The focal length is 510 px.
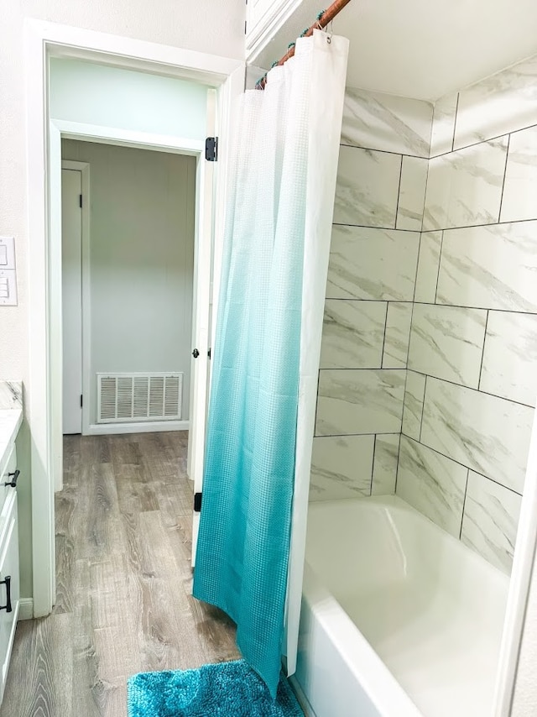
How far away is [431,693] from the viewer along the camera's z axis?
159cm

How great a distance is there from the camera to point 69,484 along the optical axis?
10.5ft

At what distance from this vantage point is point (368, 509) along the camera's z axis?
7.26 ft

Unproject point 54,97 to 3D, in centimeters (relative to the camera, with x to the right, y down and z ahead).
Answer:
(-115, -140, 272)

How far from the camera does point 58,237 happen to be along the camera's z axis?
293 centimetres

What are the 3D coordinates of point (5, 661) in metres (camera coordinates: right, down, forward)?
(-0.78, 0.90, 1.51)

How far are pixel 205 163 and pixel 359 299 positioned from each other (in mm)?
849

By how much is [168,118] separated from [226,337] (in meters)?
1.76

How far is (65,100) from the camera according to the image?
2738mm

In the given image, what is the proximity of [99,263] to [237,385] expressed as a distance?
2.64 m

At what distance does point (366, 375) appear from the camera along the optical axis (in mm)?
2209

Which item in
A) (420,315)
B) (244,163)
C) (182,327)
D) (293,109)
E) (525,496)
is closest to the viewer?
(525,496)

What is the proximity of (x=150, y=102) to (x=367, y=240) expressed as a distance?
1644 mm

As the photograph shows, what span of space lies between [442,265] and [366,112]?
693 millimetres

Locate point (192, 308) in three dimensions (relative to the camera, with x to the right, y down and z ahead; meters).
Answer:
(-0.62, -0.41, 4.16)

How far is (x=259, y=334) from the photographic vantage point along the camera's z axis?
5.44 feet

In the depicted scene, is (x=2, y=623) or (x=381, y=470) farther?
(x=381, y=470)

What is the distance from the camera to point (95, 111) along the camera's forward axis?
279 cm

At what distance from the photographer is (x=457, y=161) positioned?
1.98 metres

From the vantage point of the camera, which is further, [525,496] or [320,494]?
[320,494]

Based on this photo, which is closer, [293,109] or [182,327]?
[293,109]

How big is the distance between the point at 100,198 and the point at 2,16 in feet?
7.71

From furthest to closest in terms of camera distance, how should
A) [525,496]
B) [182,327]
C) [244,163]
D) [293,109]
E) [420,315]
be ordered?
[182,327]
[420,315]
[244,163]
[293,109]
[525,496]
